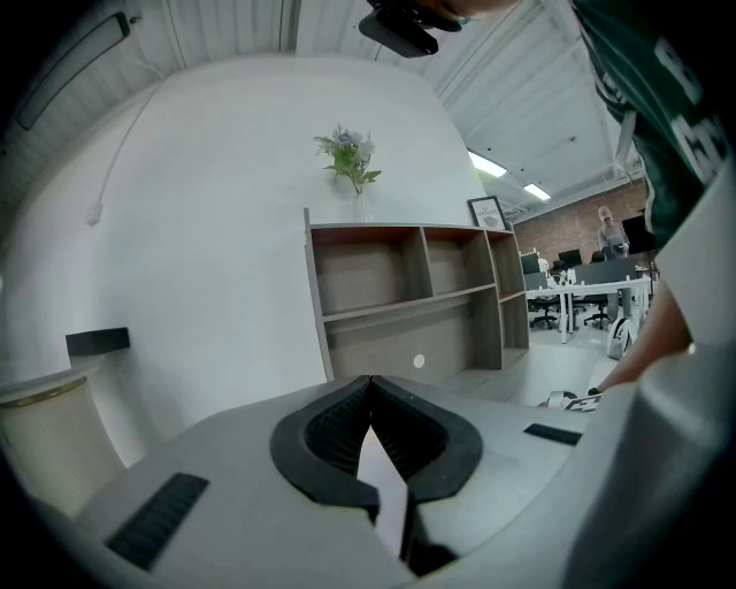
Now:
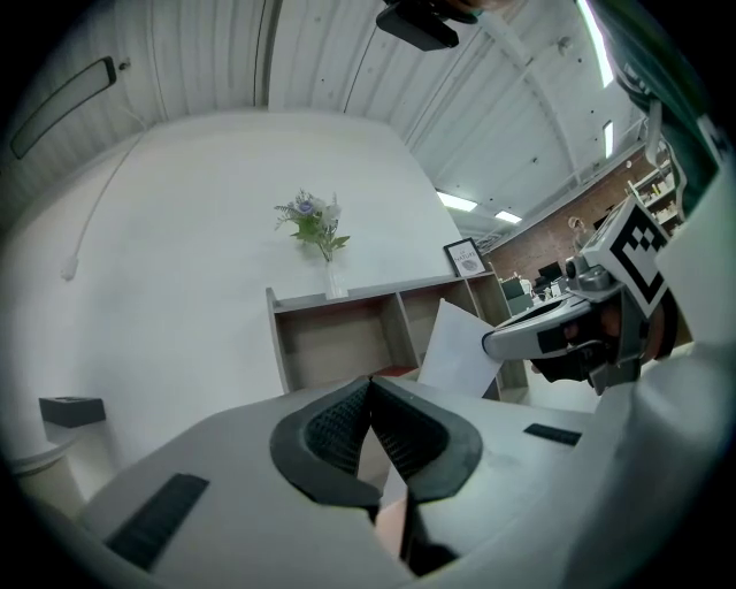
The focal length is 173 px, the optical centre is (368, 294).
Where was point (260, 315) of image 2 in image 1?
[295, 236]
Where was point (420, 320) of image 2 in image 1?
[438, 263]
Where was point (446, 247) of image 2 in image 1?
[470, 201]
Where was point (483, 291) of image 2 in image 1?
[500, 249]
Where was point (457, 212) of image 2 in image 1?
[485, 176]
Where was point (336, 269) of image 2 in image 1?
[365, 202]
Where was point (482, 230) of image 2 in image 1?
[508, 201]
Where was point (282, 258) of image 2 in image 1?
[314, 189]
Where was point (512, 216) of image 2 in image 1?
[541, 192]
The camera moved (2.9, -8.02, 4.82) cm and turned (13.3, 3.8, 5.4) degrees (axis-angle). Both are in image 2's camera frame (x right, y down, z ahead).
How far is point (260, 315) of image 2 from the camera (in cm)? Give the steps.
Same point in image 1: (295, 236)
Lens distortion: too large to triangulate
Estimated depth ≈ 40.0 cm
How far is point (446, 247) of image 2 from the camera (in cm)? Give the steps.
Same point in image 1: (470, 201)
Lens distortion: too large to triangulate
Estimated depth ≈ 73.0 cm
